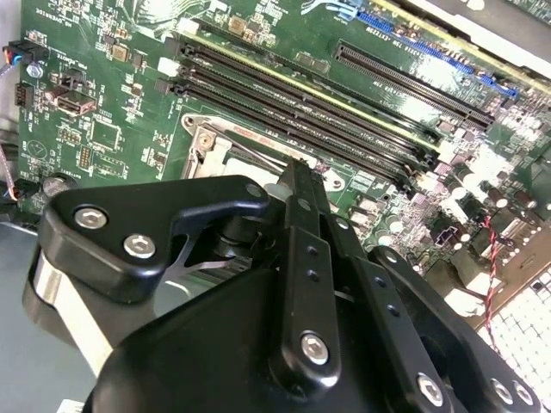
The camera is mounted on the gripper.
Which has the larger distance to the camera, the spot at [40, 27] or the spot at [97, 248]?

spot at [40, 27]

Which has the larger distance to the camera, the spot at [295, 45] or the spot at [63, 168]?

spot at [63, 168]

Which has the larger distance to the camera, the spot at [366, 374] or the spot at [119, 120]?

spot at [119, 120]

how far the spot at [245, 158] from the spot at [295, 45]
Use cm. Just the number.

6.6

